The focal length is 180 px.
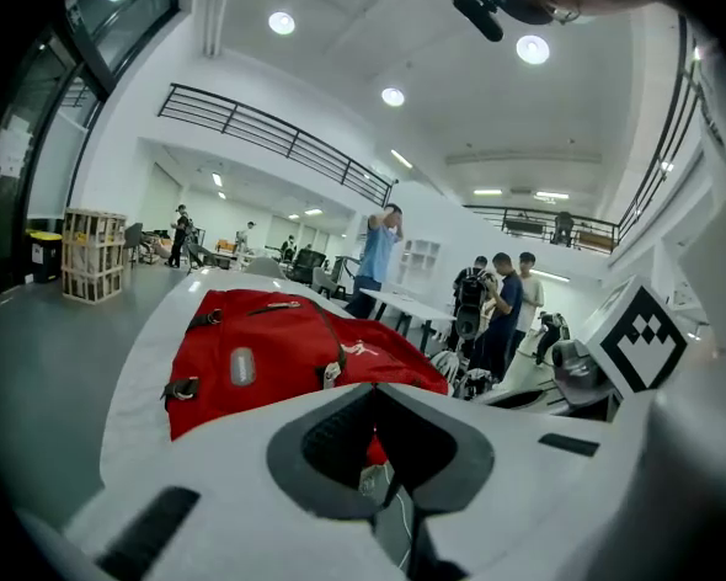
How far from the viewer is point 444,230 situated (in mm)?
3736

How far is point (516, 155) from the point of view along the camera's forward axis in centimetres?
408.6

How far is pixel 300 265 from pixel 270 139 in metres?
3.131

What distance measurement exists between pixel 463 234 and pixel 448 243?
35.5cm

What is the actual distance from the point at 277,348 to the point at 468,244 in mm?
4000

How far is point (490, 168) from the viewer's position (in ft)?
17.099

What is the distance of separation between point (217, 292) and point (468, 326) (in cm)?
259.3

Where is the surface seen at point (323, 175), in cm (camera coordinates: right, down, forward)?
(-98.8, -279.0, 408.2)

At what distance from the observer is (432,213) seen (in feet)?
13.155

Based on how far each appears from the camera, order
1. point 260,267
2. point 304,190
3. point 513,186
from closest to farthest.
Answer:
point 260,267
point 304,190
point 513,186

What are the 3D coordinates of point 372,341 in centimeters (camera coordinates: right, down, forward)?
(2.4, 13.6, 48.2)

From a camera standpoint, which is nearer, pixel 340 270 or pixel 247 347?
pixel 247 347

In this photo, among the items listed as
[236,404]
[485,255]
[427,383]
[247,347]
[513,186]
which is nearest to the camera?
[236,404]

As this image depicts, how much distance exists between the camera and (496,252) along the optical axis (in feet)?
9.902

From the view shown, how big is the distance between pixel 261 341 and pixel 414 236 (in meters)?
4.488

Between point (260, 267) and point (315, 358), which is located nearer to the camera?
point (315, 358)

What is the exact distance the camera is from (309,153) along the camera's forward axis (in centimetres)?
389.2

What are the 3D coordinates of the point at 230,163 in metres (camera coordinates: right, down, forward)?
(-2.800, -2.677, 3.033)

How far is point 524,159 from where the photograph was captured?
13.097 ft

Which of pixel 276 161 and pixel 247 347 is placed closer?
pixel 247 347

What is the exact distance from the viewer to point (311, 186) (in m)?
4.022

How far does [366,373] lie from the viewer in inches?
9.60

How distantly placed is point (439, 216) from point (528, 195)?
17.414ft
